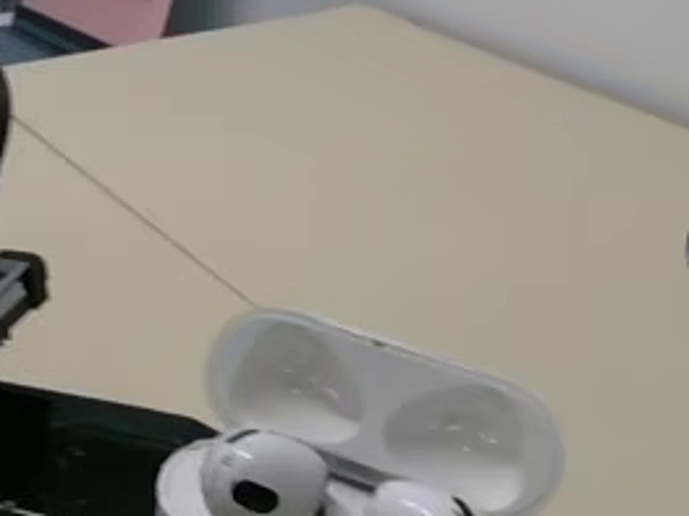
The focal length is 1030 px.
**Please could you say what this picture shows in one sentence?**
It shows a close view of an open white case holding a pair of white earbuds, with a light tan tabletop behind it.

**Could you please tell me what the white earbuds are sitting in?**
An open white charging case.

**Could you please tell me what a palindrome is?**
A palindrome is a word or phrase that reads the same forwards and backwards, such as "level".

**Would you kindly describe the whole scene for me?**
An open white earbud case with two white earbuds inside is at the bottom of the view, in front of a light tan tabletop. A thin seam line runs across the tabletop, and dark objects are partly visible along the left edge. A pale wall is behind the table, with something pinkish in the top left corner.

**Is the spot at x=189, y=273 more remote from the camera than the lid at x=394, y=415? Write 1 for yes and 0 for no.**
1

